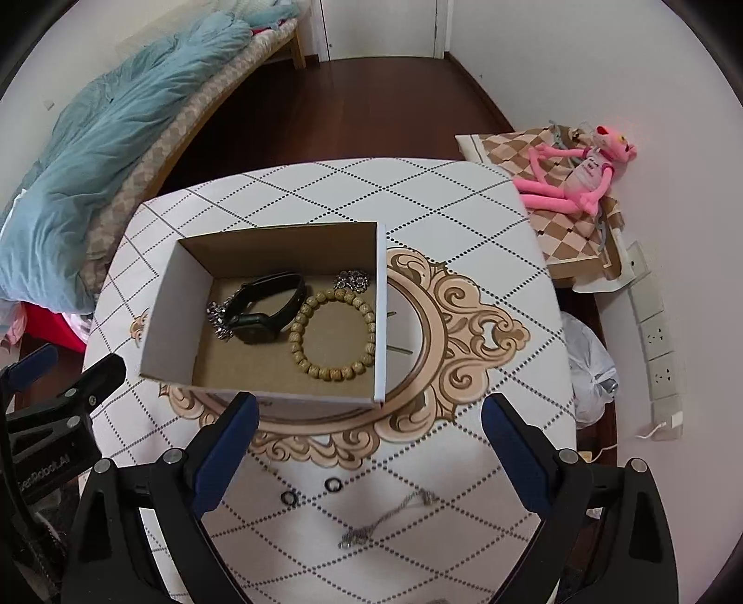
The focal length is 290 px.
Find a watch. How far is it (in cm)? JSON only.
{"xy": [254, 328], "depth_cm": 21.2}
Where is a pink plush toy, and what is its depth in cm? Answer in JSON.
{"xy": [566, 202], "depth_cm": 53.3}
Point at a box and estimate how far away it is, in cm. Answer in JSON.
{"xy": [184, 353], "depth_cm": 21.5}
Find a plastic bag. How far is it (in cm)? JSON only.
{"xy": [592, 365], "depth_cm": 46.8}
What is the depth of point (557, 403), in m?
0.201
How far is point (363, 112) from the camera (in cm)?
111.5
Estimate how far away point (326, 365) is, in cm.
22.5
